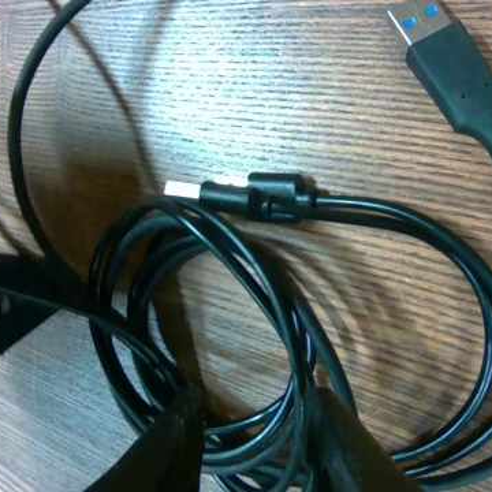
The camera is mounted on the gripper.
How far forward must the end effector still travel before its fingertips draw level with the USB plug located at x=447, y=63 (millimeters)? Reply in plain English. That'd be 47 millimeters.
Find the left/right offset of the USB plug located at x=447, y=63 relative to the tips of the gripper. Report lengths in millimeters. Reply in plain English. Estimate: 47 millimeters to the right.
